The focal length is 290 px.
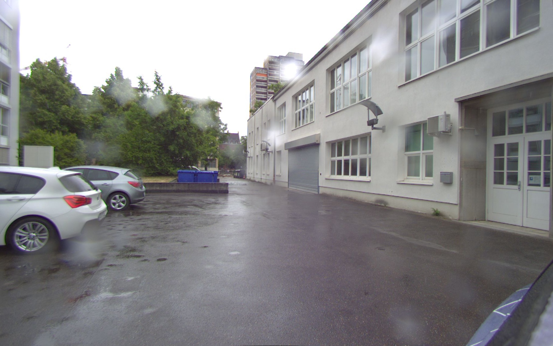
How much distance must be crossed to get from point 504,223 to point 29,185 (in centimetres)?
1122

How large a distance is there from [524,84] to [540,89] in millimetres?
323

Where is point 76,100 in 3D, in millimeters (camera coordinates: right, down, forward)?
(-23626, -8029, 34365)

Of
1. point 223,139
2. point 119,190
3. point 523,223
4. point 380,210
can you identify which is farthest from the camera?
point 223,139

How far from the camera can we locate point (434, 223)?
26.5 ft

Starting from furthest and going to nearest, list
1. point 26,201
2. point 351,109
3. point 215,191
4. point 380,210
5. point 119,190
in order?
1. point 215,191
2. point 351,109
3. point 380,210
4. point 119,190
5. point 26,201

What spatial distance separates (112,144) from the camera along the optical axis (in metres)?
22.4

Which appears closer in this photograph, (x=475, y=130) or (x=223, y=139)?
(x=475, y=130)

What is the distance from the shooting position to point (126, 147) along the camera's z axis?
873 inches

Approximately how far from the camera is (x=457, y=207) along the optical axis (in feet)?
28.4

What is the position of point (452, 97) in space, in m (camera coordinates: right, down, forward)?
(5.53, -2.12, 8.78)

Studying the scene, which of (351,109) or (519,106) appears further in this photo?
(351,109)

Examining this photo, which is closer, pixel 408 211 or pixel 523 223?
pixel 523 223

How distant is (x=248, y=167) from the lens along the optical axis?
4284cm

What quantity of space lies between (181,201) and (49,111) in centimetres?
2966

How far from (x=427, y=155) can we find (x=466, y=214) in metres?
2.52

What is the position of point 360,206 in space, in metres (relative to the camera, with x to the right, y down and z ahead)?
(3.57, 1.42, 11.58)

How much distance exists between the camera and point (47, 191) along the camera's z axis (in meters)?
5.01

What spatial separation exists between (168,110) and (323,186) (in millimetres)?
15614

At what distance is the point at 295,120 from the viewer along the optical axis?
2379cm

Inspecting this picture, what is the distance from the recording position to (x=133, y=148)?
884 inches

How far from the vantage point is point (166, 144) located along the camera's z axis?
24.9 meters

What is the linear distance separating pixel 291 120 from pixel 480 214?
55.1ft
